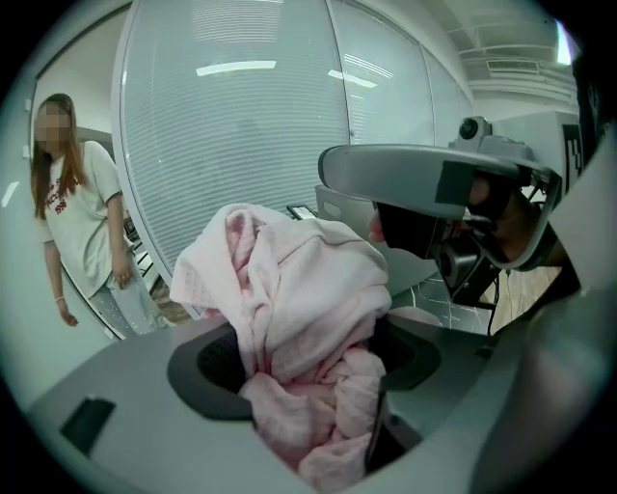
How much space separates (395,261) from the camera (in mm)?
278

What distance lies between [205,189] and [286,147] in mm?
400

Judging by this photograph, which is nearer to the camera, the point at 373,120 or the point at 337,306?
the point at 337,306

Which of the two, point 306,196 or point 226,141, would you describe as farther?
point 306,196

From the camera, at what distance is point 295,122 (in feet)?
1.788

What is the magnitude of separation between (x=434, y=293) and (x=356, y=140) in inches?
31.62

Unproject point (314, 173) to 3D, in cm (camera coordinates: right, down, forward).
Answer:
(3.0, -35.3, 68.7)

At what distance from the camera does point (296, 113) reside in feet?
1.733

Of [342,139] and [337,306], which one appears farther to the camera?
[342,139]

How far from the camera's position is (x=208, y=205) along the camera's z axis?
54.9cm

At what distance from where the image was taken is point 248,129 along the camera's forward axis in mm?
487

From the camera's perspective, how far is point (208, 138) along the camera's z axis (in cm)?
43.6

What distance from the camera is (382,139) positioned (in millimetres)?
742

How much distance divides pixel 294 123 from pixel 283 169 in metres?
0.219

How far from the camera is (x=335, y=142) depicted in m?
0.658

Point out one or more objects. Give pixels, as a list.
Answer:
- bunched pink cloth [290,299]
- white T-shirt [83,223]

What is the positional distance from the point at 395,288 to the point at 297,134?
71.1 cm

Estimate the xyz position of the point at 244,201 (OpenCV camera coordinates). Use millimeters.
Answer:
(-289, -189, 607)
